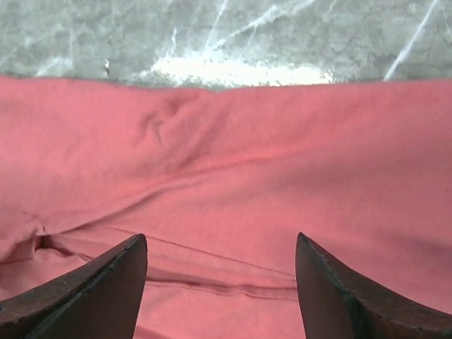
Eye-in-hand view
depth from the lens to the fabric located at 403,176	199 mm
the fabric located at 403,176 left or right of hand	Right
